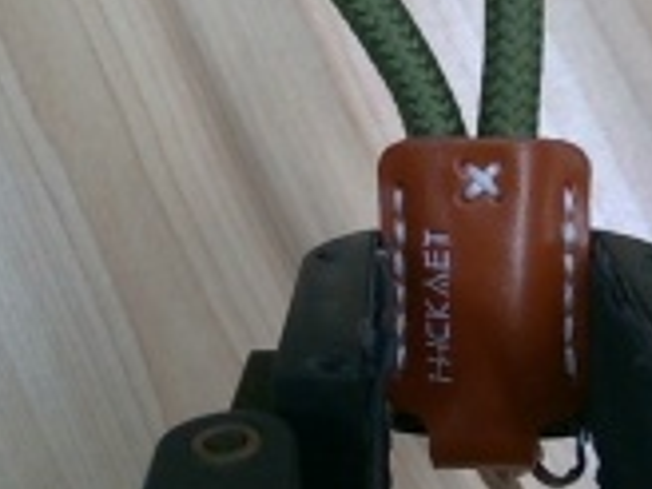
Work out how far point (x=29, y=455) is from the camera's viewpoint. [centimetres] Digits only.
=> 20.9
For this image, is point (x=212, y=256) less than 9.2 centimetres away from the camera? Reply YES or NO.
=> NO
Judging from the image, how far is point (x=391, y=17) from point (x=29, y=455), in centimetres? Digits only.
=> 15.9
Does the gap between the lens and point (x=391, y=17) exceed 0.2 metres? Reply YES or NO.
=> NO
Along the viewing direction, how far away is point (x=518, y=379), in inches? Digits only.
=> 3.4
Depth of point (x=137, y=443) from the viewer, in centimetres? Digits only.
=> 20.8
